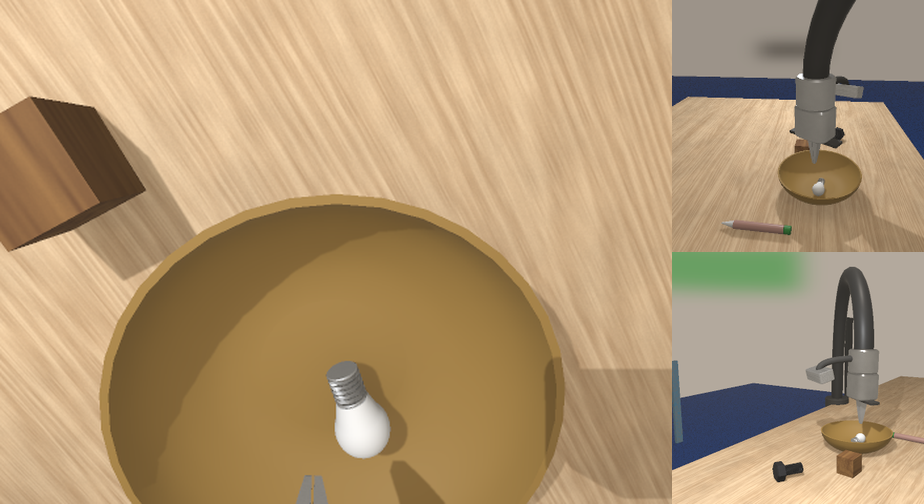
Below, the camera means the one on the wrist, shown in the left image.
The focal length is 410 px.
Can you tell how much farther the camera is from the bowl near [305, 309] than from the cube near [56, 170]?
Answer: Compared with the cube near [56, 170], the bowl near [305, 309] is farther from the lens by 48 millimeters.
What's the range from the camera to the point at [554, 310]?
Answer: Measured from the camera, the point at [554, 310] is 182 millimeters away.
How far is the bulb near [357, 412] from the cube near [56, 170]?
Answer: The straight-line distance between the bulb near [357, 412] and the cube near [56, 170] is 136 millimeters.
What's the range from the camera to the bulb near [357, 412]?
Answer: The camera is separated from the bulb near [357, 412] by 164 millimeters.
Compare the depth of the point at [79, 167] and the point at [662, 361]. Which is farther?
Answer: Of the point at [79, 167] and the point at [662, 361], the more remote from the camera is the point at [662, 361].
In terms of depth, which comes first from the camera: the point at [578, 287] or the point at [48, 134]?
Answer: Comparing the point at [578, 287] and the point at [48, 134], the smaller distance from the camera belongs to the point at [48, 134].
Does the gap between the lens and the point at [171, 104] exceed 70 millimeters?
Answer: Yes
